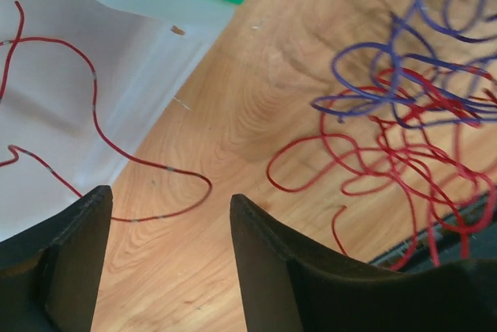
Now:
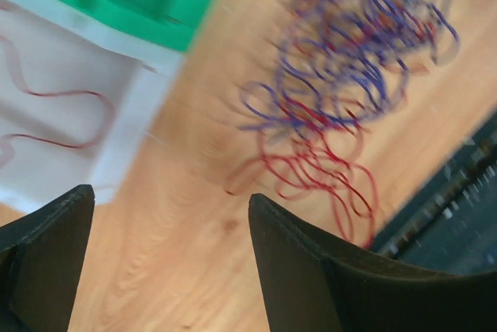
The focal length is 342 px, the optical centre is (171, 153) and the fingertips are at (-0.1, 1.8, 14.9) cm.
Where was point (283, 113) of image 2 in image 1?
[374, 81]
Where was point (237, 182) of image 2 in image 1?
[278, 161]
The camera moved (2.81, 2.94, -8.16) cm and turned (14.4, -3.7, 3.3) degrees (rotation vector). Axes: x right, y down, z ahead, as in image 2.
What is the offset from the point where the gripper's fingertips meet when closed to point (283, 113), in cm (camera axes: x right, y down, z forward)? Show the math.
Match in image 1: (374, 81)
Lens distortion: small
With the camera's turn undone = (374, 81) rotated by (-14.4, 3.7, -3.3) degrees = (397, 155)
Disparity in x = 397 - 283 = 114 px
Pixels from centre = 397 - 171 = 226 px
Depth = (focal length × move right - pixels from centre × move ahead) / disparity = (342 × 2.81 - 226 × (-8.16)) / 114 = (961.02 - (-1844.16)) / 114 = 2805.18 / 114 = 24.6 cm
Right of the camera = (x - centre x) × depth / focal length = (283 - 171) × 24.6 / 342 = 8.1 cm
Down from the camera = (y - centre y) × depth / focal length = (113 - 153) × 24.6 / 342 = -2.9 cm
From the fingertips = (right, down, depth) - fingertips = (8.1, -2.9, 24.6) - (-0.1, 1.8, 14.9) = (8.2, -4.7, 9.7) cm
Would the fingertips close on that exact spot? no
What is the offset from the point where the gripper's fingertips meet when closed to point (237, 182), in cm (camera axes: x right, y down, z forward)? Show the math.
Match in image 1: (278, 161)
Lens distortion: small
With the camera's turn undone = (278, 161) rotated by (-14.4, 3.7, -3.3) degrees = (310, 243)
Disparity in x = 310 - 237 = 73 px
Pixels from centre = 310 - 171 = 139 px
Depth = (focal length × move right - pixels from centre × move ahead) / disparity = (342 × 2.81 - 139 × (-8.16)) / 73 = (961.02 - (-1134.24)) / 73 = 2095.26 / 73 = 28.7 cm
Right of the camera = (x - centre x) × depth / focal length = (237 - 171) × 28.7 / 342 = 5.5 cm
Down from the camera = (y - centre y) × depth / focal length = (182 - 153) × 28.7 / 342 = 2.4 cm
From the fingertips = (right, down, depth) - fingertips = (5.5, 2.4, 28.7) - (-0.1, 1.8, 14.9) = (5.6, 0.6, 13.8) cm
Would the fingertips close on that exact spot? no
